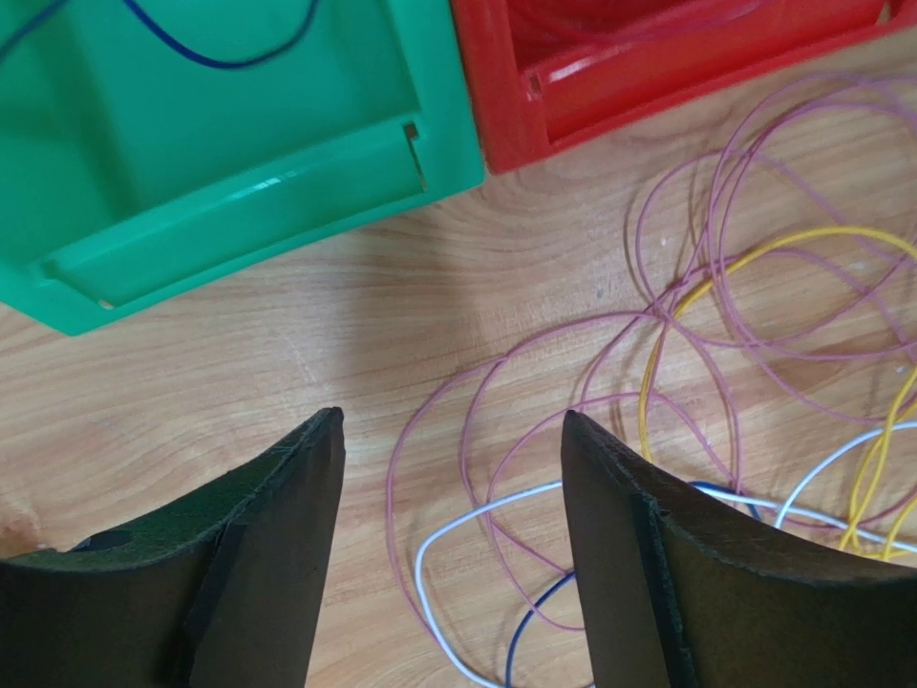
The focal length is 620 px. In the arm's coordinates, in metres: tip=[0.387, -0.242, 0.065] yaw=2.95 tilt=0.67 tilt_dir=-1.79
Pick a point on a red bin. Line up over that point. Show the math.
Red bin: at (581, 65)
Going straight down, the gripper lands at: (450, 374)
Error right in the picture ≈ 0.029 m
Error up in the picture ≈ 0.083 m
Picture right, in the arm's axes = (cos(yaw), sin(yaw)) = (cos(2.95), sin(2.95)) = (-0.982, 0.190)
Picture up, in the arm's axes = (-sin(yaw), cos(yaw)) = (-0.190, -0.982)
Move = error right × picture right + error up × picture up = 0.029 × (-0.982, 0.190) + 0.083 × (-0.190, -0.982) = (-0.044, -0.076) m
Goal = tip + move = (0.387, -0.242) + (-0.044, -0.076) = (0.343, -0.318) m
Distance to move = √((-0.044)² + (-0.076)²) = 0.088 m
Lined up to begin with (within 0.02 m)? 0.088 ≥ 0.02, so no
